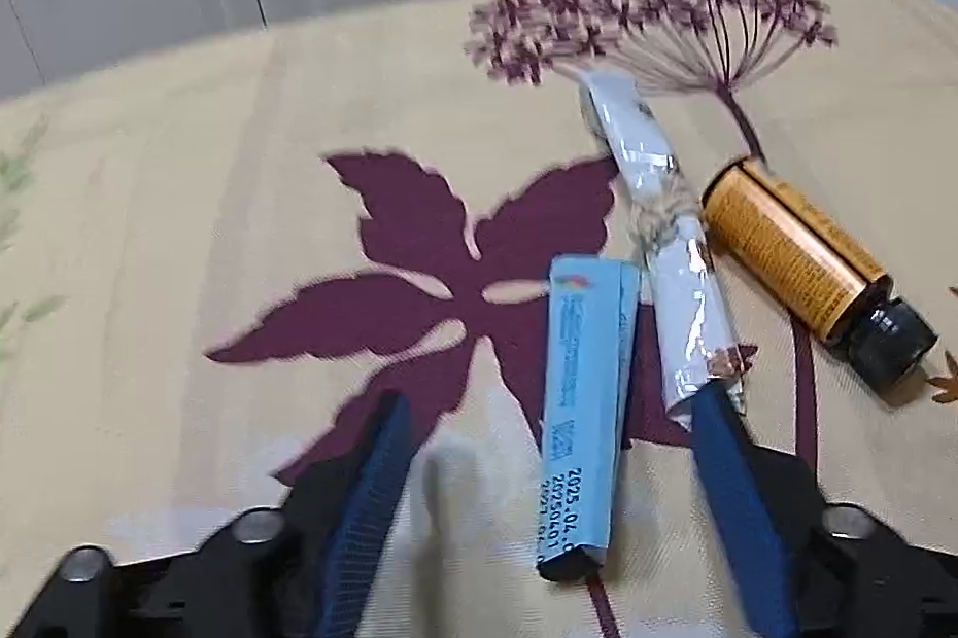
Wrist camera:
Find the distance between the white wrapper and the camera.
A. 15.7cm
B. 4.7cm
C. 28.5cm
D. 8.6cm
A. 15.7cm
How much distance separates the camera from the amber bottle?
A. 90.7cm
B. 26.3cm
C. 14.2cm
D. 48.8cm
C. 14.2cm
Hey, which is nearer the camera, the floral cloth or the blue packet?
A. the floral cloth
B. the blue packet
B. the blue packet
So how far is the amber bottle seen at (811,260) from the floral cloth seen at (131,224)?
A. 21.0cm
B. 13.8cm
A. 21.0cm
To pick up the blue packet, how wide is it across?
1.7cm
